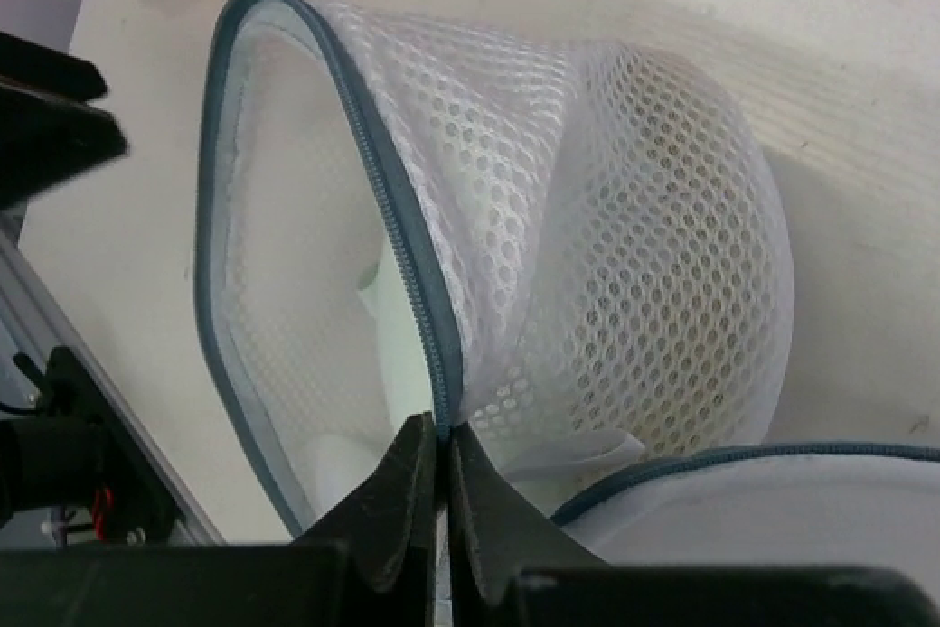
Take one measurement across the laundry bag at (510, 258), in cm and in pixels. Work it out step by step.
Physical span ~ 18.2 cm
Edge pixels: (197, 258), (789, 258)
Apparent span = 789 - 197 = 592 px
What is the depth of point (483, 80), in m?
0.15
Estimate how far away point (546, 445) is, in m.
0.16
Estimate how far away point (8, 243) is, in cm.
64.0
